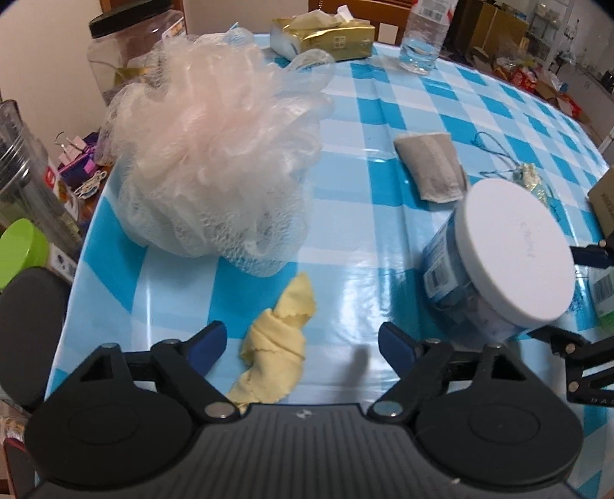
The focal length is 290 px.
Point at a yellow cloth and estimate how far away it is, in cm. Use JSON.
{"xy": [276, 361], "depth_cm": 13.3}
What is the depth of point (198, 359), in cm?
10.5
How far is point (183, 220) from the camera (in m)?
0.141
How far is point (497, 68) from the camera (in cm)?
219.7
